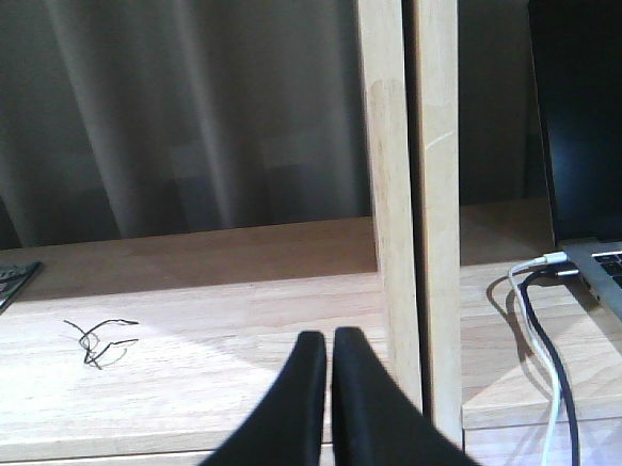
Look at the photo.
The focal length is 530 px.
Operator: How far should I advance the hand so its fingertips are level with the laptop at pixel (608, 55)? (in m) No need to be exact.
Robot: 0.37 meters.
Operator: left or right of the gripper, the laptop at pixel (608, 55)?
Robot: My answer: right.
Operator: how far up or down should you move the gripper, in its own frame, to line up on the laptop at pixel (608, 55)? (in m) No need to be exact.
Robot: Move 0.05 meters up.
